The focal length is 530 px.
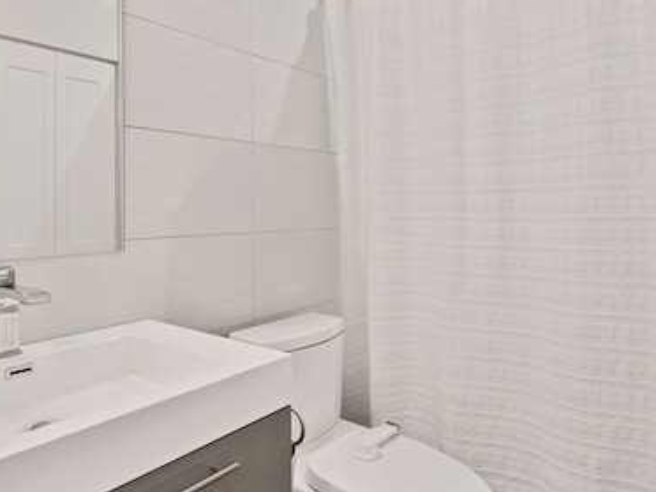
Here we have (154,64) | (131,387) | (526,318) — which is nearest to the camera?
(131,387)

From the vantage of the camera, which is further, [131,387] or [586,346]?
[586,346]

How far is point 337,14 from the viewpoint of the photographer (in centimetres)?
184

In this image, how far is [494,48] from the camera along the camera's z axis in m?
1.55

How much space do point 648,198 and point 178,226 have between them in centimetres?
118

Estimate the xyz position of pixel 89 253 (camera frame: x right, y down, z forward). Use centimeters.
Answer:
(-56, 2, 120)

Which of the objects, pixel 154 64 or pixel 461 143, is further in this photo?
pixel 461 143

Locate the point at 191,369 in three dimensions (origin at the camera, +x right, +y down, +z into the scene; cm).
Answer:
(-27, 24, 104)

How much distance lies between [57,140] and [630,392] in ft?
4.96

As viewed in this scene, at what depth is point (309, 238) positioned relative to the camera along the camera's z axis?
1.87 meters

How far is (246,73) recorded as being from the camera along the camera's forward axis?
159cm

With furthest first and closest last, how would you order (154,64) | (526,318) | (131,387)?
(526,318) > (154,64) > (131,387)

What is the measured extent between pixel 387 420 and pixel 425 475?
39cm

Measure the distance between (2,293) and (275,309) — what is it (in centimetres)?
86

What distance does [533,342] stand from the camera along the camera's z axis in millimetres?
1540

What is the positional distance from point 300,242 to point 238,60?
2.08ft

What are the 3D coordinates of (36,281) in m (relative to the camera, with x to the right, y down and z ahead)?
(-0.63, 0.08, 1.10)

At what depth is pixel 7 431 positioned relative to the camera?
2.98 ft

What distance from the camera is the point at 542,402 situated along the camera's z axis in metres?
1.53

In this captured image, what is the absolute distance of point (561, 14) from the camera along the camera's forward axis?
4.71ft

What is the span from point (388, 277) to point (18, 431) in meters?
1.15

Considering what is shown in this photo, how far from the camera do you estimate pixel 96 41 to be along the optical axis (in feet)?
3.89

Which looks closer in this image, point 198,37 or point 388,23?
point 198,37
